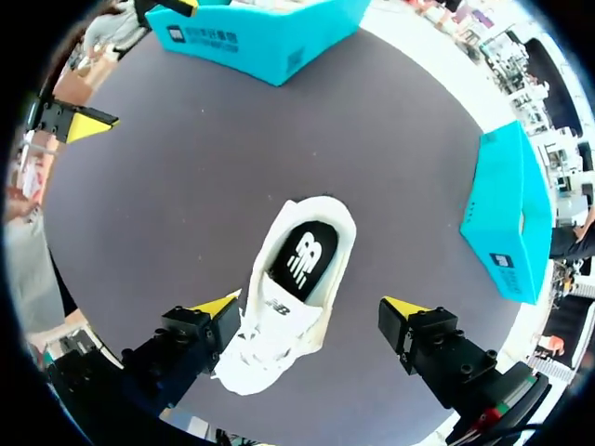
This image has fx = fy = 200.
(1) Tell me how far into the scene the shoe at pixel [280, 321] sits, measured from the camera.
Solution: Approximately 15.7cm.
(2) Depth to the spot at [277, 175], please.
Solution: Approximately 25.2cm.
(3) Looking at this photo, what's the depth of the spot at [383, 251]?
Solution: 27.5cm from the camera.
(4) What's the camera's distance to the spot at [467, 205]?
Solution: I'd estimate 30.5cm.
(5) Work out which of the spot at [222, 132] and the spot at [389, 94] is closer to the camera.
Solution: The spot at [222, 132] is nearer.
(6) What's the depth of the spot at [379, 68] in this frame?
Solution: It's 28.0cm away.
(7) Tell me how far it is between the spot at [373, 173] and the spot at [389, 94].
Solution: Close to 17.6cm.
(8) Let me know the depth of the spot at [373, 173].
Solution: That's 27.3cm.
